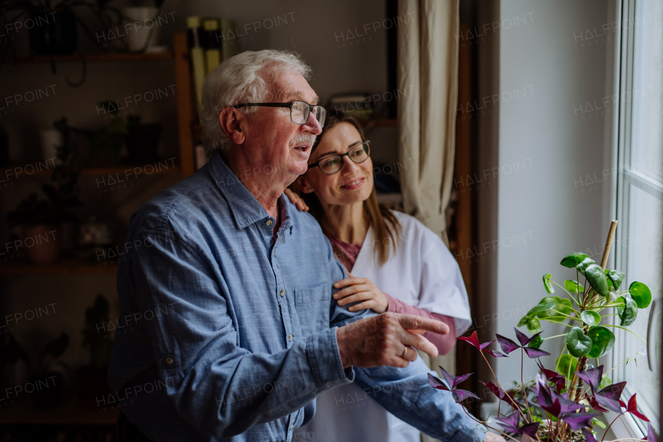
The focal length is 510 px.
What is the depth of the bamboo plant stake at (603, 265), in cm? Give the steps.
Edge pixels: (615, 220), (572, 399)
Physical span ≈ 40.2 cm
Apparent span = √((615 − 572)² + (399 − 220)²) = 184 px
Depth = focal length × physical span / apparent span = 510 × 40.2 / 184 = 111.4 cm
